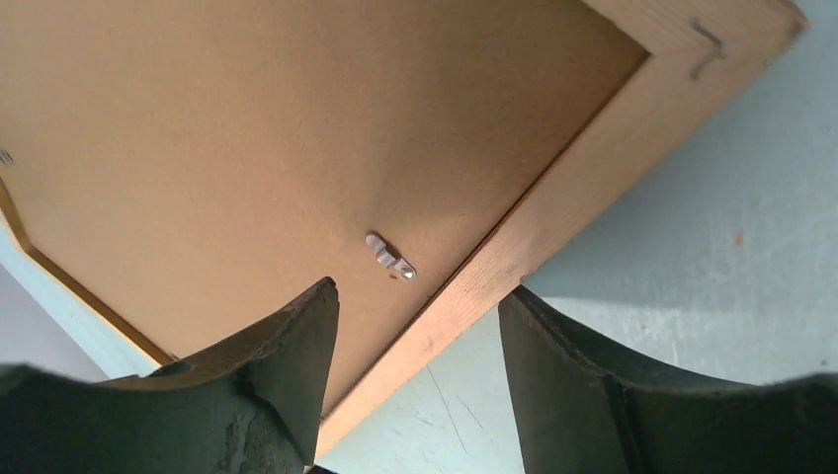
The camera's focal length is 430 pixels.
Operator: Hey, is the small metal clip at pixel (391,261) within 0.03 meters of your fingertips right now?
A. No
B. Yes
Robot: B.
